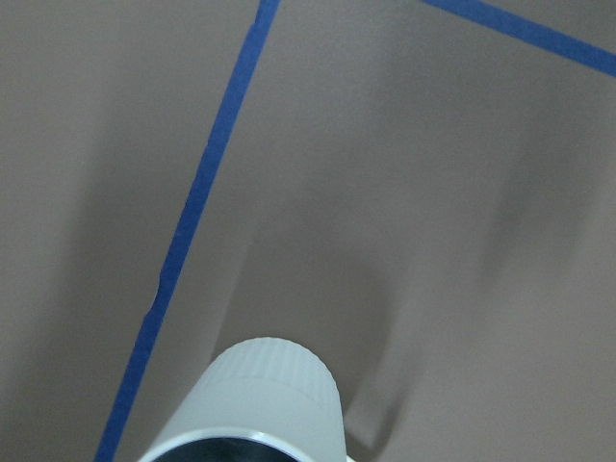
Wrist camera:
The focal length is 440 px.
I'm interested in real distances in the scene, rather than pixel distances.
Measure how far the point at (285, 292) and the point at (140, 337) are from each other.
approx. 84 mm
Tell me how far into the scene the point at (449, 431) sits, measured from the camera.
approx. 243 mm
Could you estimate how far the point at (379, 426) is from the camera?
approx. 245 mm
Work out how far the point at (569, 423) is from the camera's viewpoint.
approx. 240 mm
